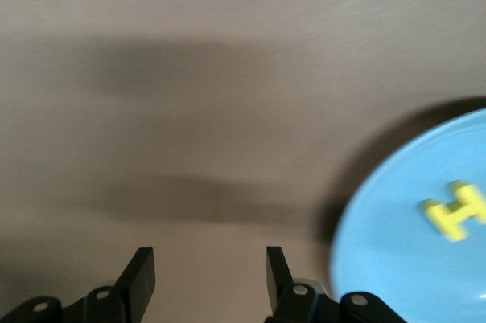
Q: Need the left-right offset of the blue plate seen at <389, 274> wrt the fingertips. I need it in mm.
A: 123 millimeters to the right
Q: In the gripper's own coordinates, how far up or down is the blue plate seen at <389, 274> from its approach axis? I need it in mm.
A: 37 millimeters down
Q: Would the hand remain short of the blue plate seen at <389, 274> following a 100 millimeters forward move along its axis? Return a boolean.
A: false
